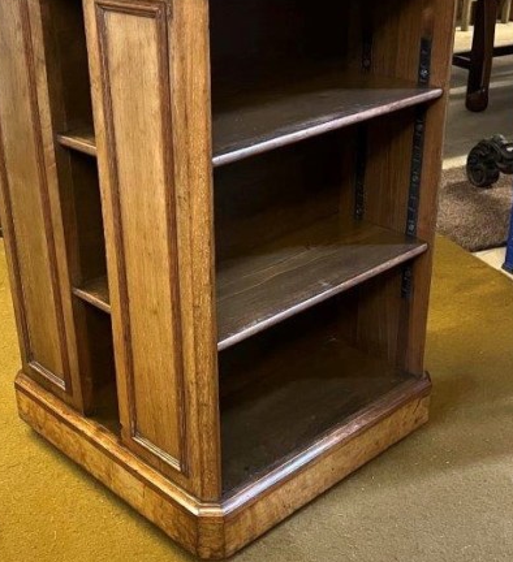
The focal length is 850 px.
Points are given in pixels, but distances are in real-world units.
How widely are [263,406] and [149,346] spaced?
440mm

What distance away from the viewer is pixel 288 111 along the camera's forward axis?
59.9 inches

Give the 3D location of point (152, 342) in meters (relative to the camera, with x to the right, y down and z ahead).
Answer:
(-0.18, 0.11, 1.46)

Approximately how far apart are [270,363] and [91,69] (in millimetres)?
915

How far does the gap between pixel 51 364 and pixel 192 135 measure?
76cm

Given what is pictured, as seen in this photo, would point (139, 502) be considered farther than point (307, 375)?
No

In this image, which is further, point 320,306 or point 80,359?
point 320,306

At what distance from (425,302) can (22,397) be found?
91cm

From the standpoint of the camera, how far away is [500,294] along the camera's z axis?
2520 mm

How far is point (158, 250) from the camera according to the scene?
1.36 m

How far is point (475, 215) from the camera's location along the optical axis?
119 inches

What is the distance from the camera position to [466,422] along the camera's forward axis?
1972 millimetres

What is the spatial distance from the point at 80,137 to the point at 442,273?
58.8 inches

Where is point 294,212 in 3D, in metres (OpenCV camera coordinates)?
(0.08, -0.15, 1.89)

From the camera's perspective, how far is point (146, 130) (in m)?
1.27

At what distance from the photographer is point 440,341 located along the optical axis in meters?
2.29

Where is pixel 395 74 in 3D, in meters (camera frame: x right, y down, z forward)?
(0.28, -0.41, 1.71)

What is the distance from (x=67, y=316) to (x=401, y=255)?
68 cm

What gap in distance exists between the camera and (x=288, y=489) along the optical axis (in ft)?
5.37

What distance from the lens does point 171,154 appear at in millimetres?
1256
